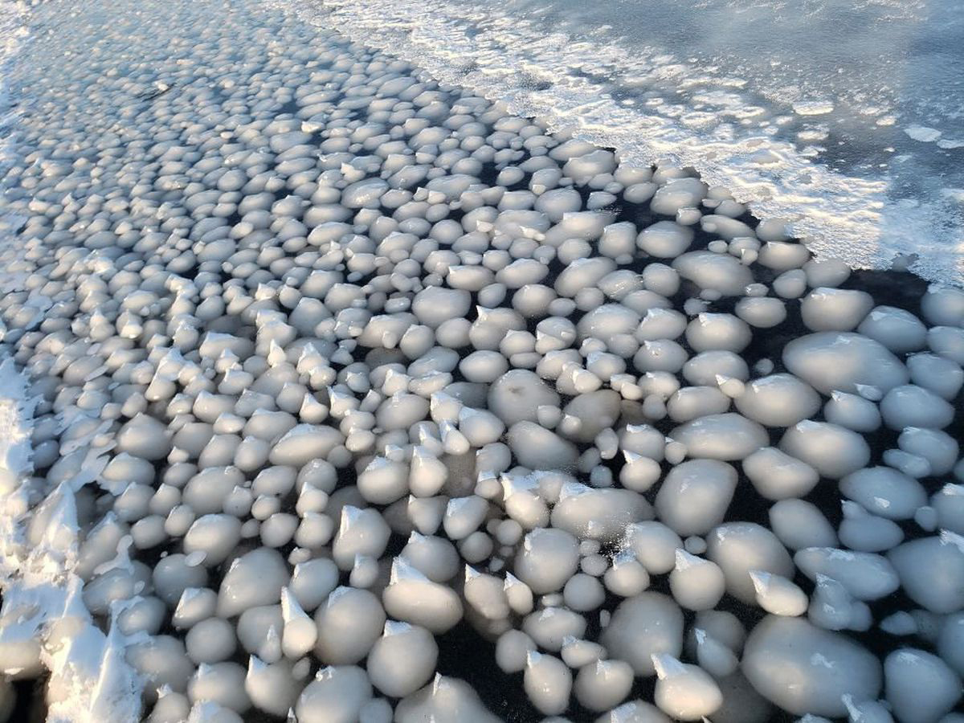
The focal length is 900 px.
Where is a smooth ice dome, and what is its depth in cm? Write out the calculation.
Location: (843, 362)
Endpoints: (782, 353), (907, 372)
Span in the image = √((907 - 782)² + (372 - 353)²) = 126 px
True span ≈ 38.0 cm
Depth = focal length × true span / span in the image = 900 × 38.0 / 126 = 271.4 cm
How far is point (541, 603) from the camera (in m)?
2.338
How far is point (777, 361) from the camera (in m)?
2.834
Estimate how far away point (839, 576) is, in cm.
223.9
